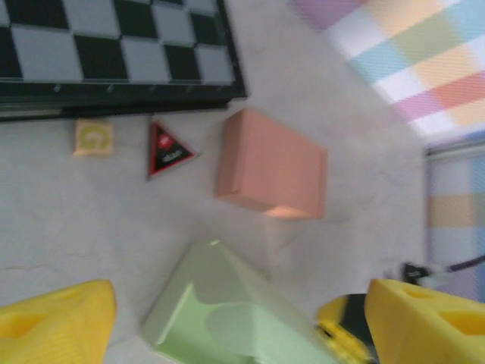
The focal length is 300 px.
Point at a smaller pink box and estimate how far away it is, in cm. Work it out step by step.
Position in the image: (271, 168)
Opposite edges: (268, 214), (281, 125)
Span in pixels = sqrt((281 - 268)^2 + (214 - 125)^2) = 90 px
Real span: about 11.4 cm
Depth = focal length * real span / span in pixels = 300 * 11.4 / 90 = 38.0 cm
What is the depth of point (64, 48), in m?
0.23
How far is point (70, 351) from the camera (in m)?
0.07
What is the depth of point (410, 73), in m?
0.60
